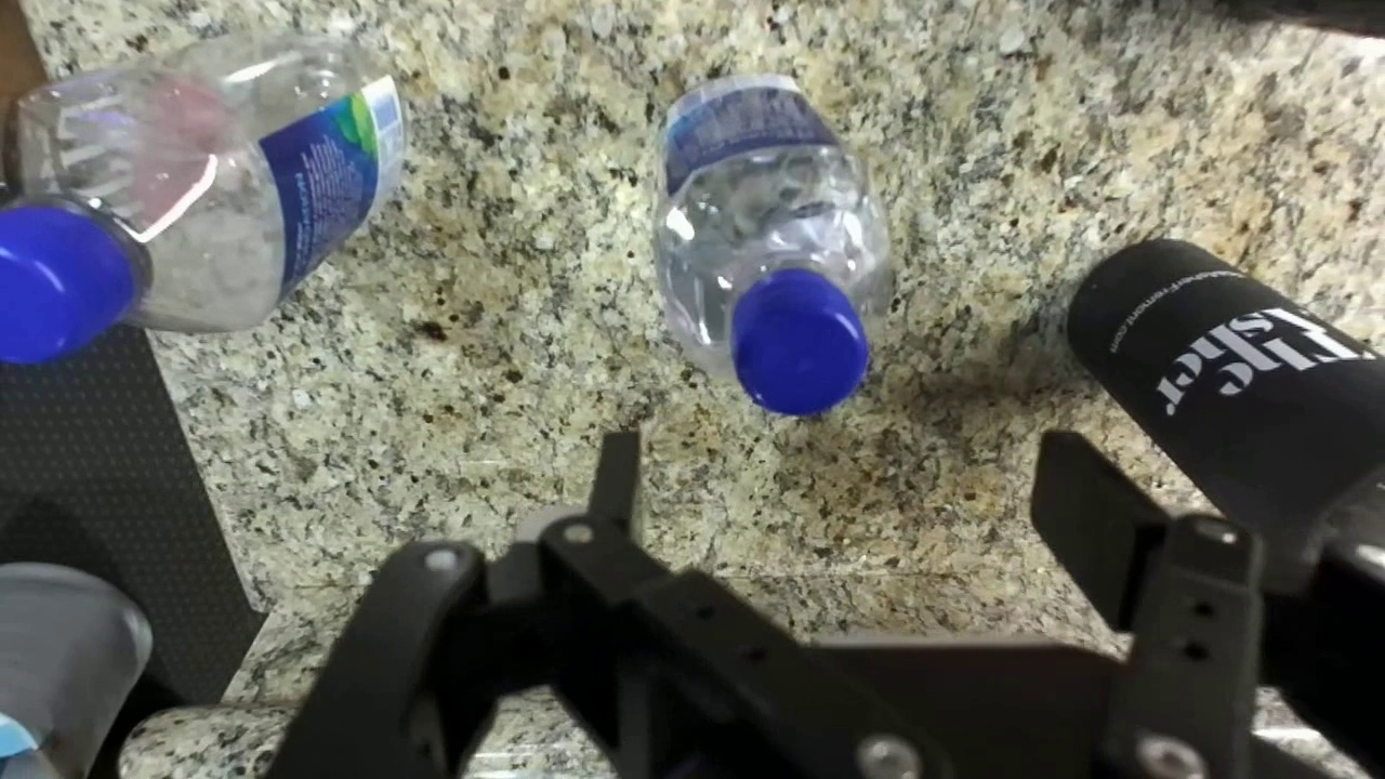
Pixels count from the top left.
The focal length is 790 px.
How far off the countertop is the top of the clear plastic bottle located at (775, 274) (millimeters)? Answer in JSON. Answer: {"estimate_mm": 178}
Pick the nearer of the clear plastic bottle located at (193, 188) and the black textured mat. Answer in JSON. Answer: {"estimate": "clear plastic bottle"}
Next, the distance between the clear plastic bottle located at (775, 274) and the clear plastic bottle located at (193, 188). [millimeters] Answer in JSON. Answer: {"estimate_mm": 141}
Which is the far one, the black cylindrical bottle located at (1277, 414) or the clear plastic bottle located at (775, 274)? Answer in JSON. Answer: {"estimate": "black cylindrical bottle"}
